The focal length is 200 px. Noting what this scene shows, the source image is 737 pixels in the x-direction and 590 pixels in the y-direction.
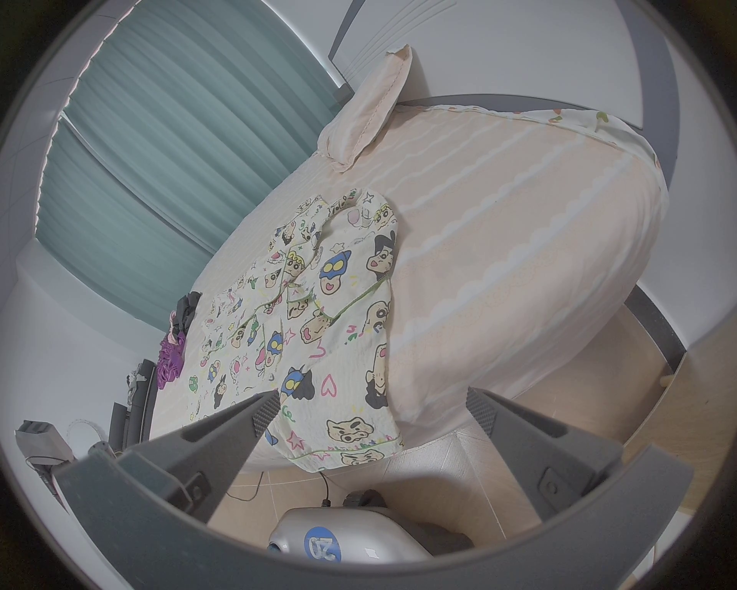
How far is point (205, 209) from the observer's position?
1297mm

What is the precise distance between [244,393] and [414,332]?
258 millimetres

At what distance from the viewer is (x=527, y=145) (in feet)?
0.633

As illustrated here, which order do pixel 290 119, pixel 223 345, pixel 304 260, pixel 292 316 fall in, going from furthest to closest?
1. pixel 290 119
2. pixel 223 345
3. pixel 304 260
4. pixel 292 316

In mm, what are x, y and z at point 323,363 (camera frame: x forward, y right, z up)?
(192, -45, -69)

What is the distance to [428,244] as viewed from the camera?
211 millimetres

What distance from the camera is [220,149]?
41.68 inches

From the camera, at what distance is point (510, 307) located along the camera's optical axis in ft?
0.456

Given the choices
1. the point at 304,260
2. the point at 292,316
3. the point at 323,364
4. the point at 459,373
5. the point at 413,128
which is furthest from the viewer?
the point at 413,128

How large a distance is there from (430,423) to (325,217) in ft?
1.048

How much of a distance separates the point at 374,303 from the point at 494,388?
0.493 ft

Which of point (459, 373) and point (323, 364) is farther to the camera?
point (323, 364)

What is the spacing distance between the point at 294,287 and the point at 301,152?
1.572m

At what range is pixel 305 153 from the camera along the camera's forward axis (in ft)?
4.361

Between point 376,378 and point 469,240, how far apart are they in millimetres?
162

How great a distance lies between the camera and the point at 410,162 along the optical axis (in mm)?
331

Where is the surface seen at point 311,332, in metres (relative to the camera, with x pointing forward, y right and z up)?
(0.219, -0.064, -0.042)

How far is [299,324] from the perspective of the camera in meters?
0.250

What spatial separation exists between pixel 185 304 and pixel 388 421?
3.591 feet

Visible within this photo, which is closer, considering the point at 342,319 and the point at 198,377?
the point at 342,319

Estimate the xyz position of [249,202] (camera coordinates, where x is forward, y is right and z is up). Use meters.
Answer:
(1.419, -0.992, 0.770)

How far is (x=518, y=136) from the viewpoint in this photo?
209mm

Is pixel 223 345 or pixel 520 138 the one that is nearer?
pixel 520 138
